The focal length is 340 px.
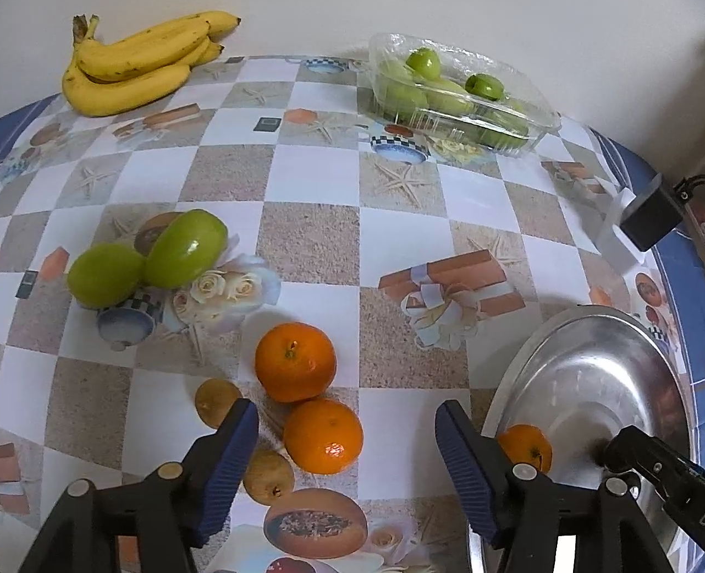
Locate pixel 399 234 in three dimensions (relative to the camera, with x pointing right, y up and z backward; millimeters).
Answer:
(31, 35, -223)

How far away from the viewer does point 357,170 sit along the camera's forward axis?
0.805ft

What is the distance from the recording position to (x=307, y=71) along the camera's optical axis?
0.32 meters

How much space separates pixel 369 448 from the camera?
160 mm

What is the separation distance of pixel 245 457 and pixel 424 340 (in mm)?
128

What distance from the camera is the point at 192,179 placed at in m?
0.23

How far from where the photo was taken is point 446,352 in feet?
0.62

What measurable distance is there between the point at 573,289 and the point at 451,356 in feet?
0.43

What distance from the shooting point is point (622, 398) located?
0.19 metres

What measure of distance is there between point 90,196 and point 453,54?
0.39 meters

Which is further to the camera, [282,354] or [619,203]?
[619,203]

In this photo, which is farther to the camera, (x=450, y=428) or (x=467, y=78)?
(x=467, y=78)

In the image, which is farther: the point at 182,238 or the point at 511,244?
the point at 511,244

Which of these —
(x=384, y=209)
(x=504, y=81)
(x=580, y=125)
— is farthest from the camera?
(x=580, y=125)

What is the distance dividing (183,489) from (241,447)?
0.03m

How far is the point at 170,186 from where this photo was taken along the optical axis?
22.1cm

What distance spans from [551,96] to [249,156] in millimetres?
412

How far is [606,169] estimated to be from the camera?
33.6 centimetres

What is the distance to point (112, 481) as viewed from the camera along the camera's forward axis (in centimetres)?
12.7

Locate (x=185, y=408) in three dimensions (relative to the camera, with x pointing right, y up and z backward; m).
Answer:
(-0.089, -0.064, -0.156)

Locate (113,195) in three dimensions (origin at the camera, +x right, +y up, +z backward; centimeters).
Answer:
(-18.8, 7.7, -21.2)

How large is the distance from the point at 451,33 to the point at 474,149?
0.589 feet

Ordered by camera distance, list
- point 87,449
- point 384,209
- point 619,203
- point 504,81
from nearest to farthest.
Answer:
1. point 87,449
2. point 384,209
3. point 619,203
4. point 504,81
